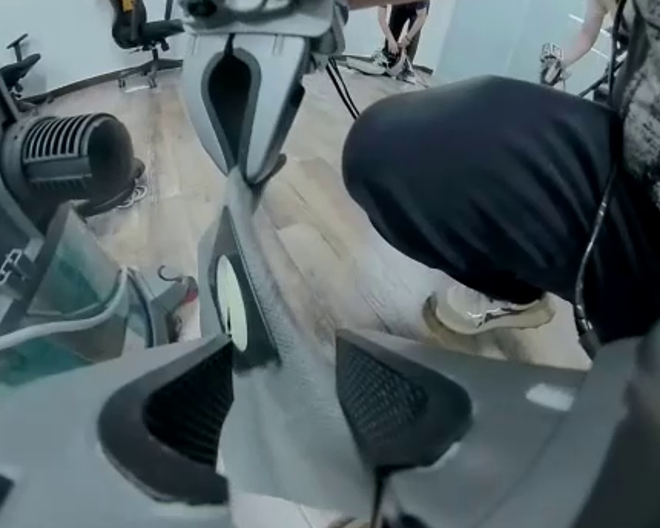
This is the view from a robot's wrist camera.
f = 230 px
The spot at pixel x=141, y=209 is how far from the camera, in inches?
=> 19.0
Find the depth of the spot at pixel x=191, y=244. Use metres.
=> 0.467
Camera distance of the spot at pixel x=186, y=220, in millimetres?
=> 501
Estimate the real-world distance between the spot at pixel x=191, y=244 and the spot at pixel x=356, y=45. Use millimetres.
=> 3497
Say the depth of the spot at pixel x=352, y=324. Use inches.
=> 17.9
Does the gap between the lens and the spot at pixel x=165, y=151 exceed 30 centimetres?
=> yes
